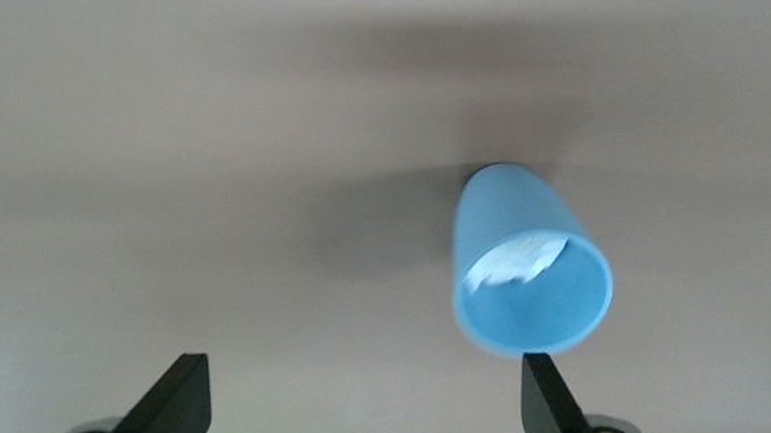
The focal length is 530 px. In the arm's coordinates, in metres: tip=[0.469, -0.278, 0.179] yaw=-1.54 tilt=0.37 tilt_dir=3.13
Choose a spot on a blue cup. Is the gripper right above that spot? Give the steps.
Blue cup: pixel (531, 275)
Going straight down, the gripper lands at: (387, 129)
Offset right in the picture ≈ 0.088 m
Offset up in the picture ≈ -0.079 m
Picture right, in the arm's axes = (cos(yaw), sin(yaw)) = (cos(-1.54), sin(-1.54)) = (0.031, -1.000)
Picture up, in the arm's axes = (-sin(yaw), cos(yaw)) = (1.000, 0.031)
Move = offset right × picture right + offset up × picture up = 0.088 × (0.031, -1.000) + (-0.079) × (1.000, 0.031) = (-0.076, -0.090) m
Goal = tip + move = (0.469, -0.278) + (-0.076, -0.090) = (0.393, -0.368) m
Distance to move = √((-0.076)² + (-0.090)²) = 0.118 m
Lined up (within 0.02 m)? 0.118 ≥ 0.02, so no
